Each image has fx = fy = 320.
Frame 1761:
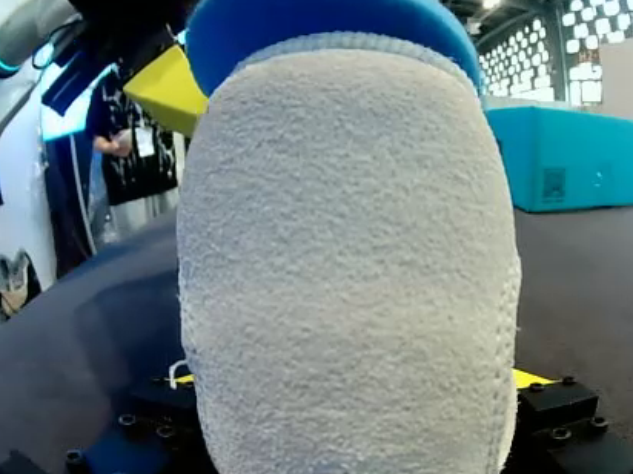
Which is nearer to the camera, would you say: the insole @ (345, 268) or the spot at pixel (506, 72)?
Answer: The insole @ (345, 268)
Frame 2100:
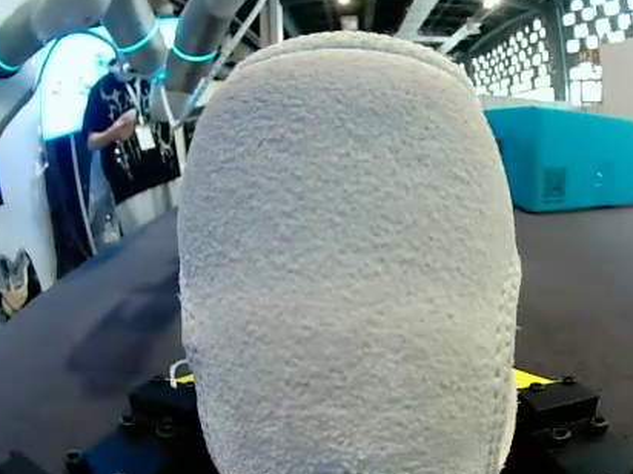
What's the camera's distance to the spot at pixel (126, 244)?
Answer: About 0.453 m
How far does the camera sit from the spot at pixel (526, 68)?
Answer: About 4.929 m
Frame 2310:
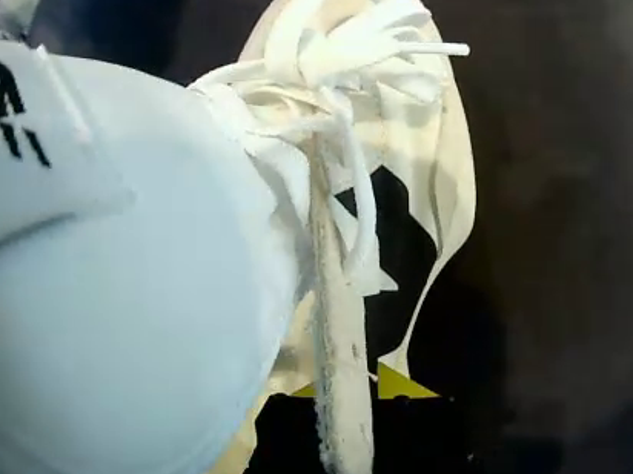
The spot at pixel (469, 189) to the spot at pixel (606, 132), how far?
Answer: About 0.124 m
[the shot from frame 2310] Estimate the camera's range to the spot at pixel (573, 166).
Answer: About 0.159 m
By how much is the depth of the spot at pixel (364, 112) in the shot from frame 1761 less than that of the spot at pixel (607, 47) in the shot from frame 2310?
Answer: 0.097 m
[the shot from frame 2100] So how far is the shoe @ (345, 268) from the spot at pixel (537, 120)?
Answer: About 0.397 m
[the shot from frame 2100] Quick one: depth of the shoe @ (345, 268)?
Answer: About 0.049 m
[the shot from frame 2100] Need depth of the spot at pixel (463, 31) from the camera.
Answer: About 5.784 m
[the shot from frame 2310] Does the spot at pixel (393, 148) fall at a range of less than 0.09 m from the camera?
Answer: No
